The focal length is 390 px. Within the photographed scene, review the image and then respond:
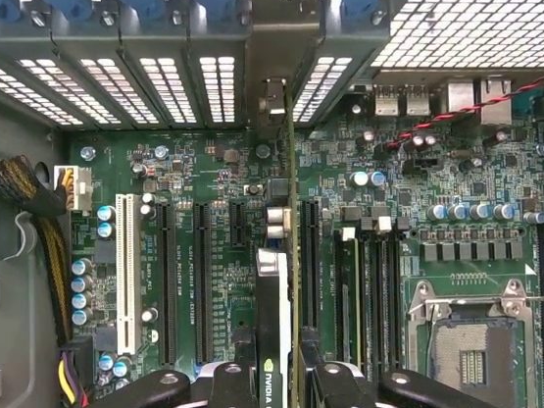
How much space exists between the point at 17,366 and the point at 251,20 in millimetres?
180

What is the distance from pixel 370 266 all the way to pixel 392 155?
6.7 cm

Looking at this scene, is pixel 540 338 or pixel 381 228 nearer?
pixel 381 228

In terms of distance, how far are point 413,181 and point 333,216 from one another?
0.05m

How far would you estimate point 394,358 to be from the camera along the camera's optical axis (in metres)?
0.22

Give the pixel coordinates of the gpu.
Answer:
(274, 295)

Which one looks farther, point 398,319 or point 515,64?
point 398,319

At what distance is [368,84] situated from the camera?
0.682ft

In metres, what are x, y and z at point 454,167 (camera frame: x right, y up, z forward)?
(0.109, 0.022, 0.236)

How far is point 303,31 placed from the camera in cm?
11.7

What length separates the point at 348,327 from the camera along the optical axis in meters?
0.22

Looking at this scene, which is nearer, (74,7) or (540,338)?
(74,7)

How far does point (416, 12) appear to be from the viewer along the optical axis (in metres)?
0.14

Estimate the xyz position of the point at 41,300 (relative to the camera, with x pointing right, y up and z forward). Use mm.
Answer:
(-120, -50, 194)

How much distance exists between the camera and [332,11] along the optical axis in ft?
0.39

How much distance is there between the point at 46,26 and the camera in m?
0.11

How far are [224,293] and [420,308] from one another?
114 millimetres

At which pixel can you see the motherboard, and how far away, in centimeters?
(188, 177), 22.1 centimeters

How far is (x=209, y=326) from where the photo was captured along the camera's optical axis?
21.7cm
